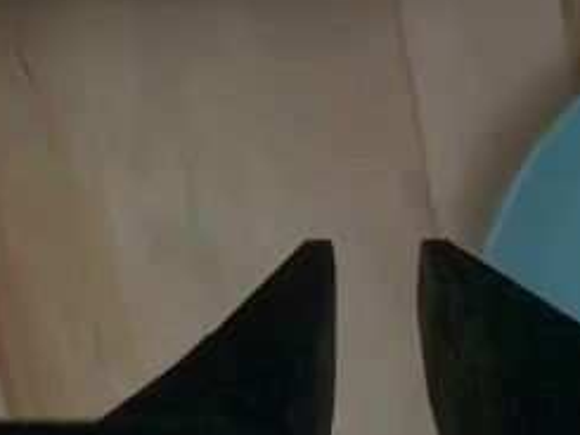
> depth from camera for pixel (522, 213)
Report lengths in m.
Roughly 0.226 m.
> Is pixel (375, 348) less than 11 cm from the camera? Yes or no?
no
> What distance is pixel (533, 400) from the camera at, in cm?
6.6 cm or so.
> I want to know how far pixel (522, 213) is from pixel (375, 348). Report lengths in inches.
I'd say 2.4 in.
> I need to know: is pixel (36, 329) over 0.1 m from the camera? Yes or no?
yes
